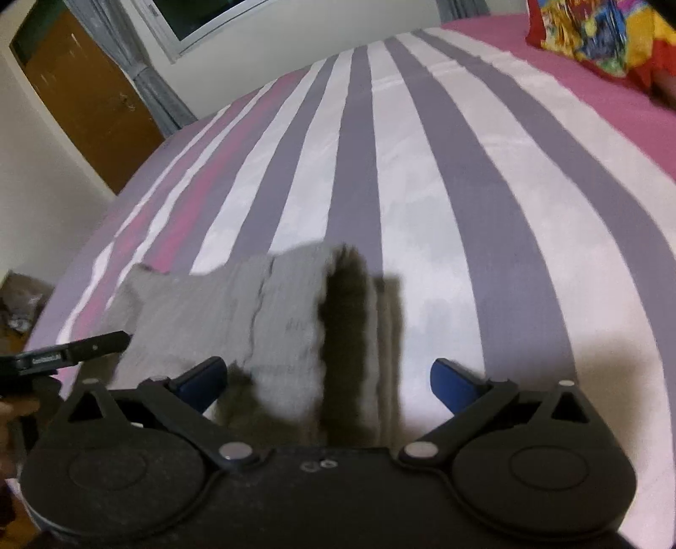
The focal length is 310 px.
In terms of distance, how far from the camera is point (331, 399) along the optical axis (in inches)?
5.03

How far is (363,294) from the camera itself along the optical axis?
154 mm

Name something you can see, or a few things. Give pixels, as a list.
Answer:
- pants [237, 312]

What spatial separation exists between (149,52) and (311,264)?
2.19 m

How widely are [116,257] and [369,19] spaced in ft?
5.60

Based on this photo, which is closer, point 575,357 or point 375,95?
point 575,357

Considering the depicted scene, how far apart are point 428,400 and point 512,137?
22.9 centimetres

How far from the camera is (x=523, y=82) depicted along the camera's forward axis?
0.28 meters

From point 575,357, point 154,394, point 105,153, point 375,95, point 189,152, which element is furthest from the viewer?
point 105,153

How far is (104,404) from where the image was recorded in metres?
0.06

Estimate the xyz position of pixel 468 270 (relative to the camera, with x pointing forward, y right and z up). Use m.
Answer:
(0.163, 0.074, 0.010)

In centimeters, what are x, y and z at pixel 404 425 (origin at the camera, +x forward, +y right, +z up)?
(12.7, 3.1, -6.1)

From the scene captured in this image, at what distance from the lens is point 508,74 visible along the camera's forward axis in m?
0.31

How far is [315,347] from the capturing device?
126mm

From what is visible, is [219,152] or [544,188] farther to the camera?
[219,152]

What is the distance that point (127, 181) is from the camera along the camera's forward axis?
2.01m

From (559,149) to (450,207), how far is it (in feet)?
0.40

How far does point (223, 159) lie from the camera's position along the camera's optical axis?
0.48m
